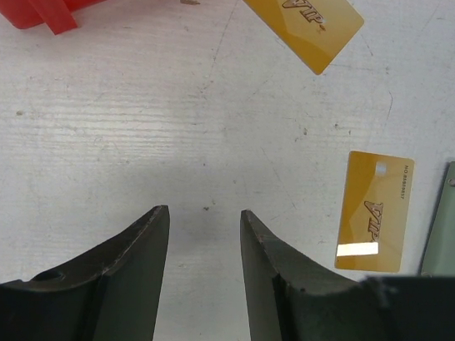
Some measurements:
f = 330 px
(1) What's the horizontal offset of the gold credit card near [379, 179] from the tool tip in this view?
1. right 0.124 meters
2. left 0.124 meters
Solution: 1
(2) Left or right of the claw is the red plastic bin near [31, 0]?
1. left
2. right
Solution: 1
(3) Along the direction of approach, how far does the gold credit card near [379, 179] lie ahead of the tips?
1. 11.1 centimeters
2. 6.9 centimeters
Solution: 2
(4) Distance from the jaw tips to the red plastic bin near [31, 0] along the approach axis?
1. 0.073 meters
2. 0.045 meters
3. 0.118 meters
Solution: 1
